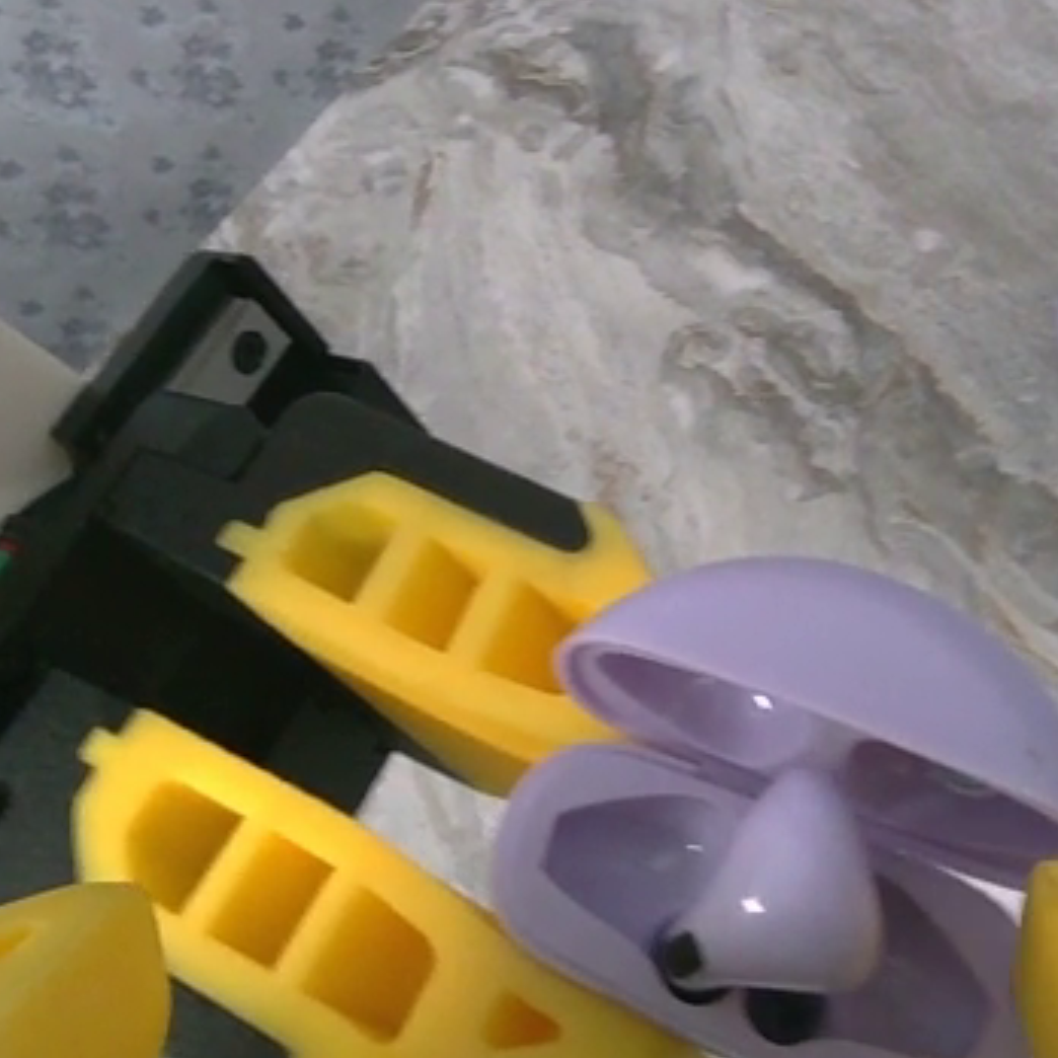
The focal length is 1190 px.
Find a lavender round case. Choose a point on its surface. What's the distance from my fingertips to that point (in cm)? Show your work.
Where the fingertips would meet: at (590, 927), depth ≈ 9.4 cm
Lavender round case: at (743, 673), depth ≈ 9.7 cm
Ahead = object depth - fingertip depth = 9.7 - 9.4 = 0.3 cm
Right of the fingertips ≈ 1.3 cm
Down from the fingertips ≈ -2.0 cm
Total distance = sqrt(ahead^2 + right^2 + down^2) = sqrt(0.3^2 + 1.3^2 + (-2.0)^2) = 2.4 cm
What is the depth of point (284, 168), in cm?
66.9
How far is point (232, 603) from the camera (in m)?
0.138
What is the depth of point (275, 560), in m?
0.132
